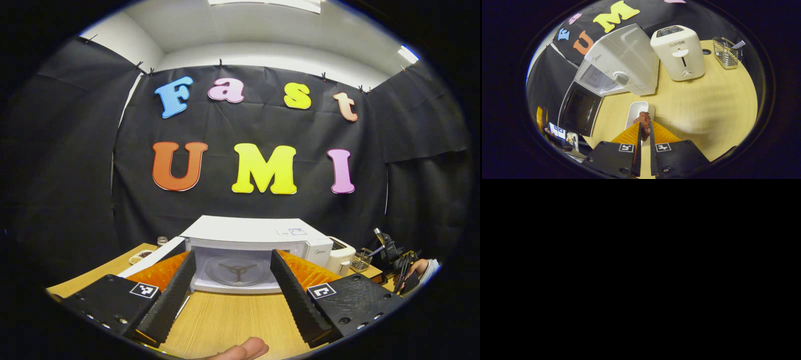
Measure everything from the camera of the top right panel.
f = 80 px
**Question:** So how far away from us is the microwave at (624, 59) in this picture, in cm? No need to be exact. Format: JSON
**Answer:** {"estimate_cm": 16}

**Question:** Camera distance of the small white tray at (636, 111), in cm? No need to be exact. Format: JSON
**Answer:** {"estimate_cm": 26}

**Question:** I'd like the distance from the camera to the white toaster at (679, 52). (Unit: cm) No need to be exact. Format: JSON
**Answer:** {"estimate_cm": 14}

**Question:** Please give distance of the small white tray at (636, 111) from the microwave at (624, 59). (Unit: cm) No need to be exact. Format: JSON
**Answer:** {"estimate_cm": 18}

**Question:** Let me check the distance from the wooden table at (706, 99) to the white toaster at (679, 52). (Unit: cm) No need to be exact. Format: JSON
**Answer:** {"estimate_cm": 16}

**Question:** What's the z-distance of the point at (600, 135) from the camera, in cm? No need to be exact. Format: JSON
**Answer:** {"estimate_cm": 33}

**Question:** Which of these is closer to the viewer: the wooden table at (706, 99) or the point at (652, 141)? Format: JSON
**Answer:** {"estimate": "point at (652, 141)"}

